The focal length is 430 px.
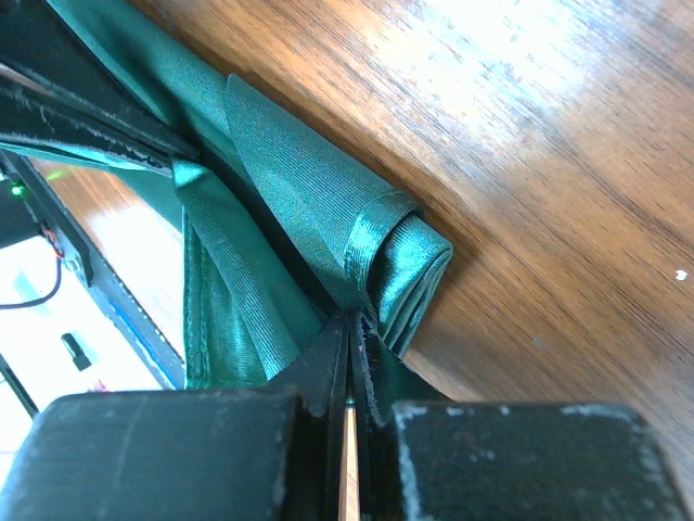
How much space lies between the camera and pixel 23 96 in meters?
0.114

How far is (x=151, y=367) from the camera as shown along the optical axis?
43.9 centimetres

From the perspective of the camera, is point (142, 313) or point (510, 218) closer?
point (510, 218)

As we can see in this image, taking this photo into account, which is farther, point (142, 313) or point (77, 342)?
point (77, 342)

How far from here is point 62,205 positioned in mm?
409

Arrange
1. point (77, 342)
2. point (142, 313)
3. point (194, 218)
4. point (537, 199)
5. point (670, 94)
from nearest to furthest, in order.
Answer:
point (670, 94) → point (537, 199) → point (194, 218) → point (142, 313) → point (77, 342)

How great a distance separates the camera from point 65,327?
2.704ft

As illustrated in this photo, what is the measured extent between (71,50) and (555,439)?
0.484 feet

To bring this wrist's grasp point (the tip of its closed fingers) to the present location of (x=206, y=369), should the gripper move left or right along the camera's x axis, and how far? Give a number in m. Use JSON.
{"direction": "left", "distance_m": 0.047}

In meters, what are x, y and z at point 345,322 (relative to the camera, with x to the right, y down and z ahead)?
(-0.003, 0.017, 0.127)

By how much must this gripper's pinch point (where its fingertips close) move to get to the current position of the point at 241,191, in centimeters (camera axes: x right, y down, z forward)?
(-4.1, -4.6, 0.7)

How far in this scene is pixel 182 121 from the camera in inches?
6.18

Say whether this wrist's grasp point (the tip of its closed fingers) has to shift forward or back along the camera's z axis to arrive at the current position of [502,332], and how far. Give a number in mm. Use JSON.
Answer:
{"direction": "back", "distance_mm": 34}

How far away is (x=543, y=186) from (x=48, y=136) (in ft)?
0.443

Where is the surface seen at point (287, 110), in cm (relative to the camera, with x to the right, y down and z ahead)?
(-2.1, -4.9, 13.2)

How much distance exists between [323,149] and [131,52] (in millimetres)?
94

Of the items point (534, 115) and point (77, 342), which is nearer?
point (534, 115)

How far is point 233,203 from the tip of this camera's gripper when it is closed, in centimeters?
5.8

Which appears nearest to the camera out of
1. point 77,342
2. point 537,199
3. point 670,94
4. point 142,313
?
point 670,94

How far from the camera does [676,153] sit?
0.072 metres

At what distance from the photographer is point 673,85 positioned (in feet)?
0.225

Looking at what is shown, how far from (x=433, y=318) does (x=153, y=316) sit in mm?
308

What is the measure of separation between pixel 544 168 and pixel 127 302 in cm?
40.0

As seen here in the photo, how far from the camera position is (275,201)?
0.425ft

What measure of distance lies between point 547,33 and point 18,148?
0.469 ft

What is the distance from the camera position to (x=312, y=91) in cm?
12.2

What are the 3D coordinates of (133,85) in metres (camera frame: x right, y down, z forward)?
(-0.087, -0.071, 0.165)
